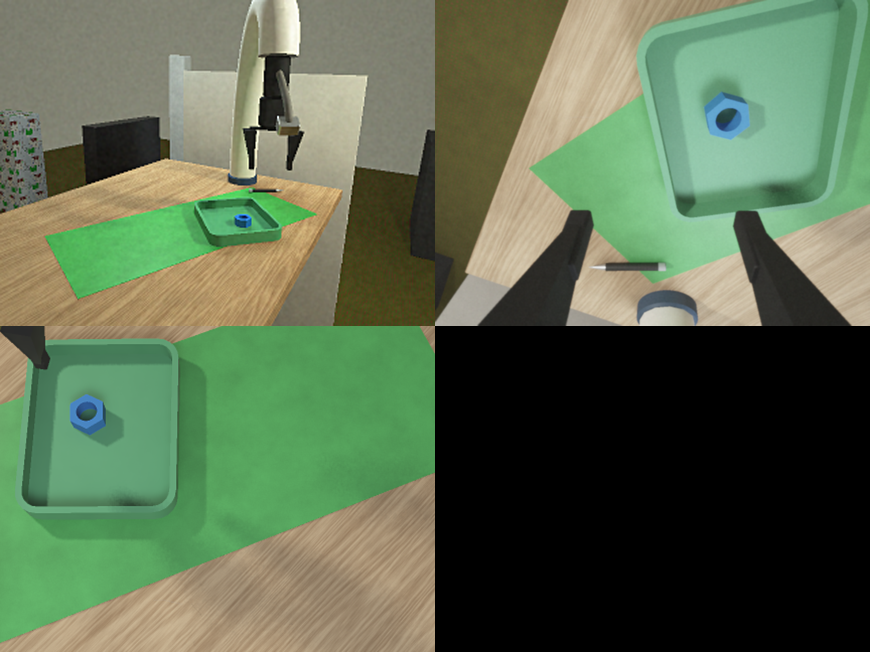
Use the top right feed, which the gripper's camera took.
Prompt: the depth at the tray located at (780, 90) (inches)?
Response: 8.4 inches

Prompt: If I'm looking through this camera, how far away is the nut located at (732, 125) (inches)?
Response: 8.8 inches

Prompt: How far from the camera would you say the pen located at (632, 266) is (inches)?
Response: 13.2 inches

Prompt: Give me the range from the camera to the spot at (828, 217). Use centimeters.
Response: 29.1 centimeters

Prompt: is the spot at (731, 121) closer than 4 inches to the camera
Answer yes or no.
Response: No

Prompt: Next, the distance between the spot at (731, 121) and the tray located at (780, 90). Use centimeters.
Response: 4.4 centimeters

